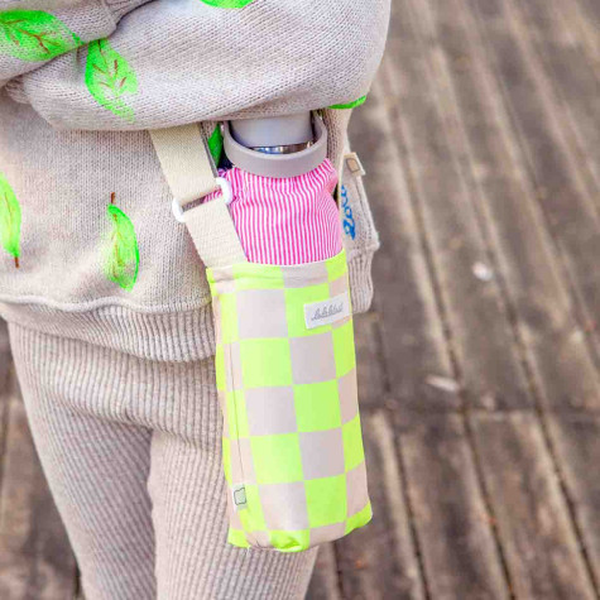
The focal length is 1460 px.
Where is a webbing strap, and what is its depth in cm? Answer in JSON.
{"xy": [195, 187], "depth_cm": 104.4}
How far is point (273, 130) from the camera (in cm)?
104.6
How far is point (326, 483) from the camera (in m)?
1.048
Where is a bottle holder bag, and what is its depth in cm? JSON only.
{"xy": [277, 375], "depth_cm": 102.9}
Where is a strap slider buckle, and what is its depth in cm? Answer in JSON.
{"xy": [219, 185], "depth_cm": 104.7}
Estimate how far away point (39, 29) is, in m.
1.030
